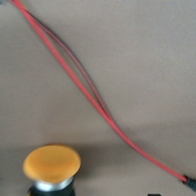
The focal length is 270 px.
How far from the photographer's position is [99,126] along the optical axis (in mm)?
205

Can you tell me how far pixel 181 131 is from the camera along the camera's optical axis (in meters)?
0.210

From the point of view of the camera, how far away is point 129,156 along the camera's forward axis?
214 mm

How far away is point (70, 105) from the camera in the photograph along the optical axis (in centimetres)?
19.8

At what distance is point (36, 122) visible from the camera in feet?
0.661

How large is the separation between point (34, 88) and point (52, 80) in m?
0.015

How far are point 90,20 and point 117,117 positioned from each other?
0.238 ft

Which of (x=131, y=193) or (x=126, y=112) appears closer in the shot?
(x=126, y=112)

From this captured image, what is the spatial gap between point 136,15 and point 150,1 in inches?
0.51

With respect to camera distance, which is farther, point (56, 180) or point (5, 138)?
point (5, 138)

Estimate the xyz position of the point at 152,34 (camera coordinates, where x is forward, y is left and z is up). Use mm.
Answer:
(186, -37, 43)

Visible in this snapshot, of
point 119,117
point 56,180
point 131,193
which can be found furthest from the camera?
point 131,193

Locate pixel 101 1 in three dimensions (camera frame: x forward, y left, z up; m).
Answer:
(0.177, -0.002, 0.062)

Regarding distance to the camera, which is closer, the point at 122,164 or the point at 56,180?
the point at 56,180

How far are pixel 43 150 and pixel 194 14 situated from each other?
0.465 feet

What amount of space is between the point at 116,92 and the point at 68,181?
7.2 cm

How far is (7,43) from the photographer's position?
7.12 inches

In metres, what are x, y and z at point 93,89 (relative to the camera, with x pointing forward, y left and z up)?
(0.195, 0.003, 0.006)

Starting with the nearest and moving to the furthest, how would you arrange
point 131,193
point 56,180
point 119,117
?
point 56,180 → point 119,117 → point 131,193

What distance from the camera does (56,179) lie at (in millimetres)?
183

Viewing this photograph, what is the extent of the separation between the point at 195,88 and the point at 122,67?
0.056m

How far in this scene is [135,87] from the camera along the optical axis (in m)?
0.197

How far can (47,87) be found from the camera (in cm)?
19.3
